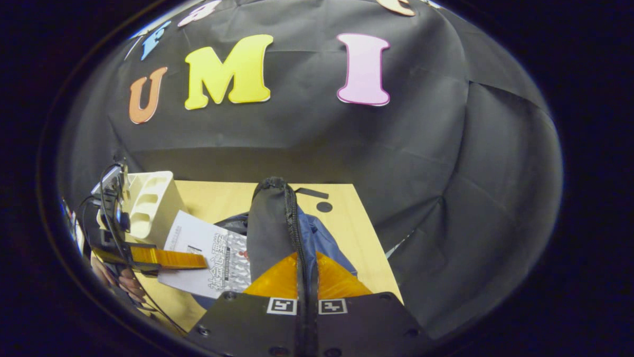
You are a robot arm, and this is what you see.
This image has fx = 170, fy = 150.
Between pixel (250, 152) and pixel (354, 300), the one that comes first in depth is pixel (354, 300).
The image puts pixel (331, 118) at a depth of 53 centimetres.
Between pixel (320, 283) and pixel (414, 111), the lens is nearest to pixel (320, 283).
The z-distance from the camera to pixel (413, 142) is 55 centimetres.
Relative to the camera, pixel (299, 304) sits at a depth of 6 centimetres.
